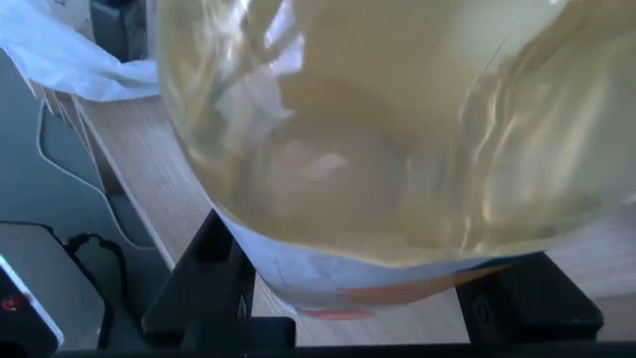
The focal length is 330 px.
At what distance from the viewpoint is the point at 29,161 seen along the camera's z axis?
97.8 centimetres

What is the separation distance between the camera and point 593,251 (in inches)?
18.18

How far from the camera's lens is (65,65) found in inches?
14.15

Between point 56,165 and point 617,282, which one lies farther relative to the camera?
point 56,165

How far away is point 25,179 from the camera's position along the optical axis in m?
0.95

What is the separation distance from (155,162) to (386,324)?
0.35m

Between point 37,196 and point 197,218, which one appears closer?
point 197,218

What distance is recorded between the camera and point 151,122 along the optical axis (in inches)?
16.33

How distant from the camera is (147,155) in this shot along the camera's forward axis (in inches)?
15.44

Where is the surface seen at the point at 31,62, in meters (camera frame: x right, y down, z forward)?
(-0.319, -0.129, 0.358)

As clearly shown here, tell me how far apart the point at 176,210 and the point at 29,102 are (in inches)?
43.02

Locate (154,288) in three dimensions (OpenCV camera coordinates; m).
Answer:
(-0.465, 0.316, 0.921)

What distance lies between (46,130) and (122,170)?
951 millimetres

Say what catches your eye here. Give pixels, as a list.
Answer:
- bottle [398,129]

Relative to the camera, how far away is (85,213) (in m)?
0.96

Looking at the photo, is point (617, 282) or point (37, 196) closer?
point (617, 282)

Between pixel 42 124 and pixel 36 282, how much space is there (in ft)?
2.03

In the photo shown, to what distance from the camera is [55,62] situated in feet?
1.17
